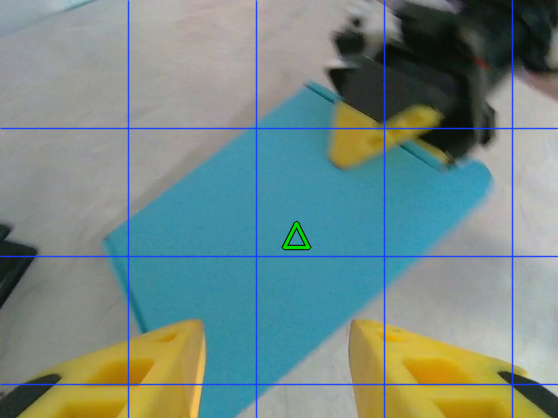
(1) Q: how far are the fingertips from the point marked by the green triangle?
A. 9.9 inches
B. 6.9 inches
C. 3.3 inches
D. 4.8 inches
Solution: D. 4.8 inches
